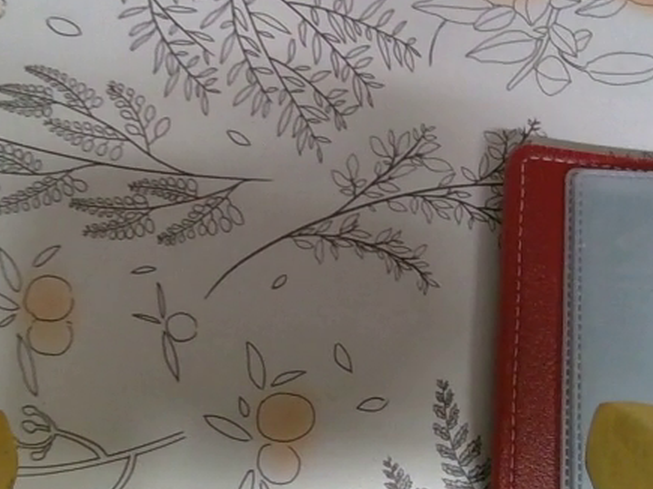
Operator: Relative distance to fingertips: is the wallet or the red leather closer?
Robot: My pick is the red leather.
